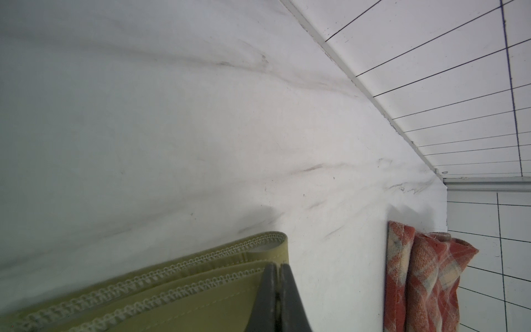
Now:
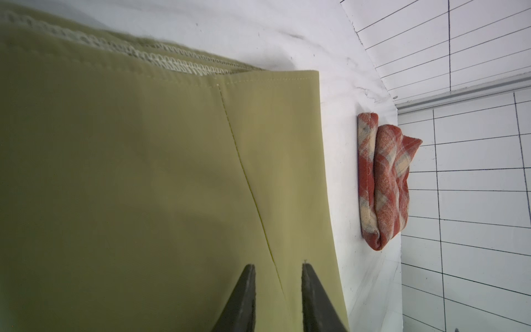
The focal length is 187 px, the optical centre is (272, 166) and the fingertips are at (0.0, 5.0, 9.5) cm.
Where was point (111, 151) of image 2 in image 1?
out of view
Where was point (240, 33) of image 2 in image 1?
[240, 201]
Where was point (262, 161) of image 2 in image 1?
out of view
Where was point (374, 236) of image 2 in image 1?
out of view
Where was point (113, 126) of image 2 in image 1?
out of view
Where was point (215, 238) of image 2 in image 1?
out of view
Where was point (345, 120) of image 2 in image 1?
[371, 234]
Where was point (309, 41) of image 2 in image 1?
[330, 165]
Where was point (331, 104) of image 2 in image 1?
[352, 224]
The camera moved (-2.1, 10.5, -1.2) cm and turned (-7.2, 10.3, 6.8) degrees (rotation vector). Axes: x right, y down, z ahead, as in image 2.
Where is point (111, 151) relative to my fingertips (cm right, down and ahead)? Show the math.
Match in image 1: out of view, so can't triangulate
Depth by eye ≈ 7.5 cm
Right of the camera = (x - centre x) · depth / focal length = (111 - 272) · 7.5 / 187 = -6.5 cm
Down from the camera = (y - centre y) · depth / focal length = (151 - 166) · 7.5 / 187 = -0.6 cm
Offset = (right, down, depth) - fingertips = (-6.5, -0.6, 7.5) - (0.0, 5.0, 9.5) = (-6.5, -5.6, -2.0) cm
Would the fingertips close on that exact spot? no
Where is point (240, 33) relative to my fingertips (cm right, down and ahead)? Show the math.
Match in image 1: (240, 201)
Lens distortion: small
Without the rotation = (240, 201) rotated by (7.2, -10.3, -6.8) degrees = (208, 184)
Parallax in y = 184 - 33 = 151 px
Pixels from centre = 184 - 166 = 18 px
Depth = (focal length · move down - pixels from centre · move ahead) / parallax = (187 · 10.5 - 18 · (-1.2)) / 151 = (1963.5 - (-21.6)) / 151 = 1985.1 / 151 = 13.1 cm
Right of the camera ≈ -2.3 cm
Down from the camera ≈ -8.7 cm
Offset = (right, down, depth) - fingertips = (-2.3, -8.7, 13.1) - (0.0, 5.0, 9.5) = (-2.3, -13.7, 3.6) cm
Would the fingertips close on that exact spot? no
